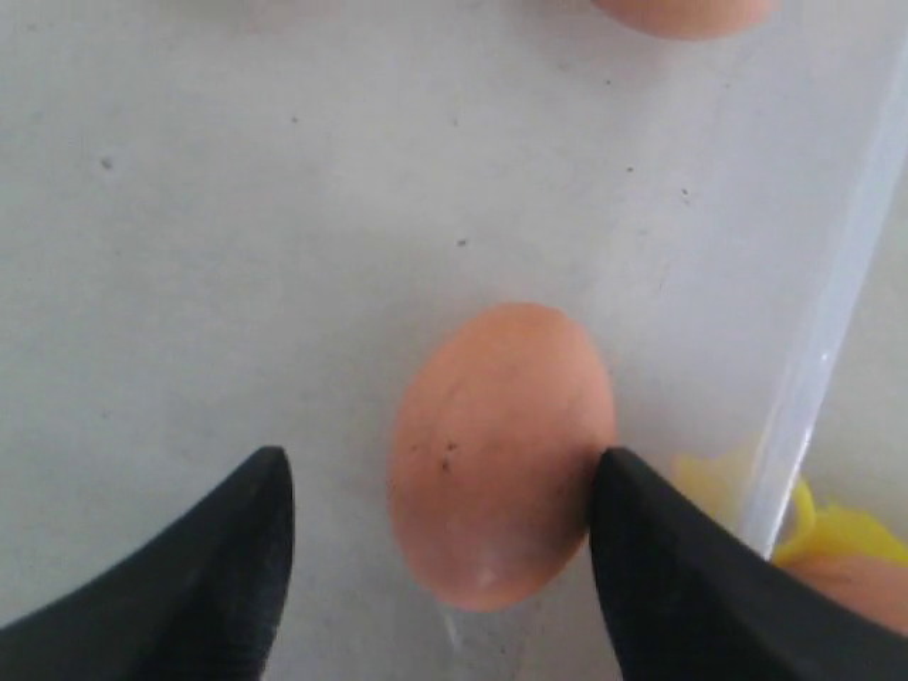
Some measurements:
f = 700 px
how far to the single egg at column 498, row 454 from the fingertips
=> 12 mm
